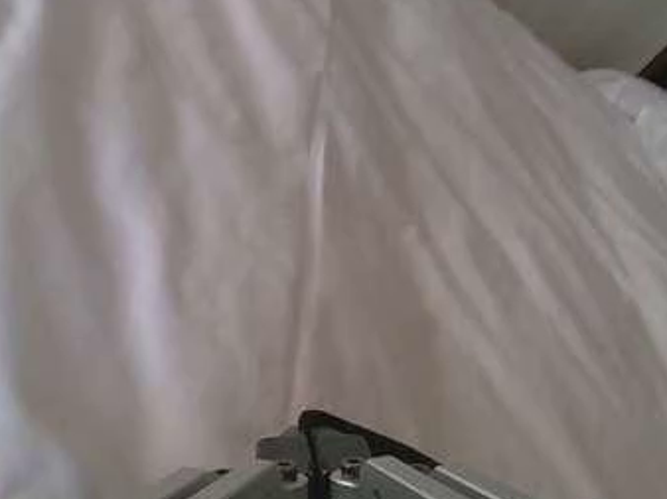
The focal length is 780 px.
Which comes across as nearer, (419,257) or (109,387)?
(109,387)

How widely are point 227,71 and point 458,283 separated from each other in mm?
220

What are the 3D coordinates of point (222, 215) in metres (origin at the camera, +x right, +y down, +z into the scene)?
(-0.062, -0.018, 0.425)

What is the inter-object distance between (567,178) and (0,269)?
0.700 meters

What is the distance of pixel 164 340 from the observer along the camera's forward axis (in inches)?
13.37

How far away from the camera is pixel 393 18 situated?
888 millimetres

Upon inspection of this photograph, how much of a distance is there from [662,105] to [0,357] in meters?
1.364

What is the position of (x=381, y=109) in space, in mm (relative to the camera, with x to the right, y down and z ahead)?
(40, -119, 671)

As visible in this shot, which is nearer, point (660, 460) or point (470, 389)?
point (470, 389)

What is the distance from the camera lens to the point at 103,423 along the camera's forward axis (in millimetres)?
292

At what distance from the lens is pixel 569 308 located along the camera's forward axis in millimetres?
633

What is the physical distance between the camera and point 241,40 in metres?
0.598

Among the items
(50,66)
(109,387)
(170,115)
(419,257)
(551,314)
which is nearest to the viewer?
(109,387)

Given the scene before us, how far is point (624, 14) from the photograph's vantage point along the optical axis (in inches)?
130.70

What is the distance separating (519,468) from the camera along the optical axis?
450 mm

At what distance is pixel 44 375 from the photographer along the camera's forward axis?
0.288 m

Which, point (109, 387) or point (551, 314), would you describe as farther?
point (551, 314)

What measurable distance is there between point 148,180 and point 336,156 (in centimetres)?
17.8

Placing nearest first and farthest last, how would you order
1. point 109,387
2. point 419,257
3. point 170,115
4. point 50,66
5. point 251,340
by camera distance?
point 109,387, point 251,340, point 50,66, point 170,115, point 419,257

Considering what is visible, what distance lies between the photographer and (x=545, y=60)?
1.295 m

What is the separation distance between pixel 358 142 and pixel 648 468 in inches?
12.03

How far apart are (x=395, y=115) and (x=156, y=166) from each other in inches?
12.31

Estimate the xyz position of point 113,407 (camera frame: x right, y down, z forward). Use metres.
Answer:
(-0.087, 0.063, 0.300)
